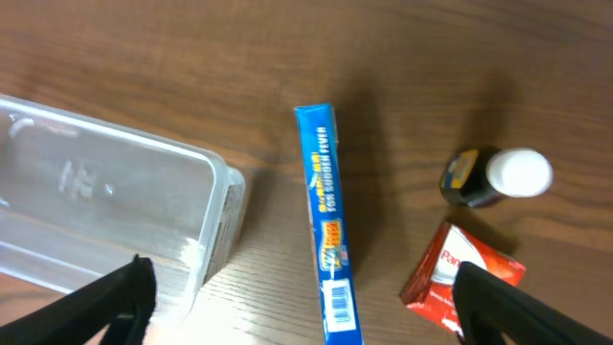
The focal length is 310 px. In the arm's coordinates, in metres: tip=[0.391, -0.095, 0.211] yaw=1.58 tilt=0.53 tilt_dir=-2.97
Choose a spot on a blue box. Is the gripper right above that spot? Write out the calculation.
Blue box: pixel (324, 220)
Where the gripper would land: (320, 239)
Gap right in the image ≈ 0.003 m
Gap up in the image ≈ 0.012 m
Image right, in the arm's axes = (cos(yaw), sin(yaw)) = (cos(1.58), sin(1.58)) = (-0.009, 1.000)
Image up, in the arm's axes = (-sin(yaw), cos(yaw)) = (-1.000, -0.009)
Move = gap right * image right + gap up * image up = 0.003 * (-0.009, 1.000) + 0.012 * (-1.000, -0.009) = (-0.012, 0.003) m
New position = tip + move = (0.391, -0.095) + (-0.012, 0.003) = (0.379, -0.092) m
Length of the move = sqrt((-0.012)^2 + 0.003^2) = 0.012 m
Lined up (within 0.02 m)? 0.012 < 0.02, so yes
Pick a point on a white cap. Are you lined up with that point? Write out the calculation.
White cap: pixel (499, 176)
Where the gripper would land: (320, 239)
Gap right in the image ≈ 0.117 m
Gap up in the image ≈ 0.042 m
Image right, in the arm's axes = (cos(yaw), sin(yaw)) = (cos(1.58), sin(1.58)) = (-0.009, 1.000)
Image up, in the arm's axes = (-sin(yaw), cos(yaw)) = (-1.000, -0.009)
Move = gap right * image right + gap up * image up = 0.117 * (-0.009, 1.000) + 0.042 * (-1.000, -0.009) = (-0.043, 0.117) m
New position = tip + move = (0.391, -0.095) + (-0.043, 0.117) = (0.348, 0.022) m
Length of the move = sqrt((-0.043)^2 + 0.117^2) = 0.125 m
Lined up (within 0.02 m)? 0.125 >= 0.02, so no
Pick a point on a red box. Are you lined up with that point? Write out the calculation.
Red box: pixel (438, 296)
Where the gripper would land: (320, 239)
Gap right in the image ≈ 0.098 m
Gap up in the image ≈ -0.055 m
Image right, in the arm's axes = (cos(yaw), sin(yaw)) = (cos(1.58), sin(1.58)) = (-0.009, 1.000)
Image up, in the arm's axes = (-sin(yaw), cos(yaw)) = (-1.000, -0.009)
Move = gap right * image right + gap up * image up = 0.098 * (-0.009, 1.000) + (-0.055) * (-1.000, -0.009) = (0.054, 0.098) m
New position = tip + move = (0.391, -0.095) + (0.054, 0.098) = (0.445, 0.003) m
Length of the move = sqrt(0.054^2 + 0.098^2) = 0.112 m
Lined up (within 0.02 m)? 0.112 >= 0.02, so no
